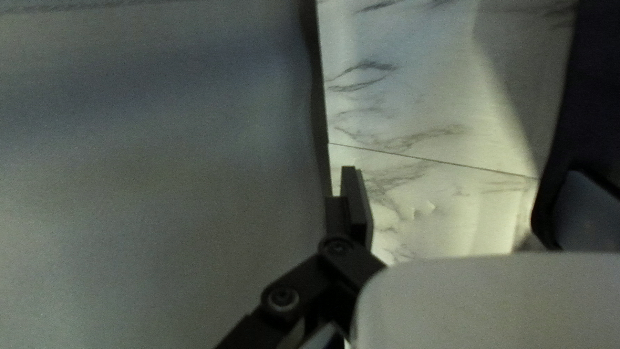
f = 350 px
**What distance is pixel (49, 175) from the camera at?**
180 mm

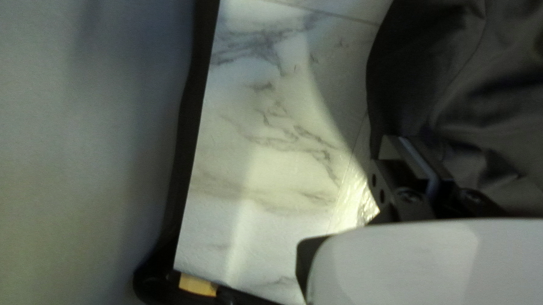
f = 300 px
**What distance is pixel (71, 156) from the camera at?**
202 mm

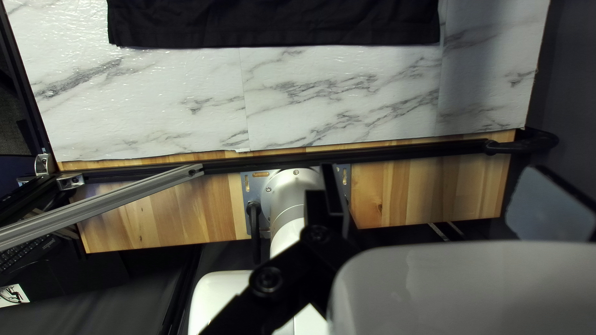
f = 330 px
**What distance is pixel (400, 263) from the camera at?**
76 mm

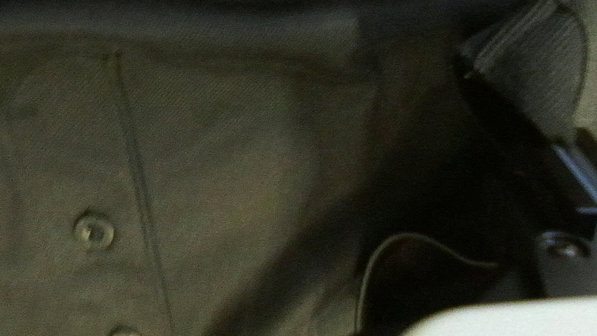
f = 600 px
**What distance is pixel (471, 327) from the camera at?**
75 mm

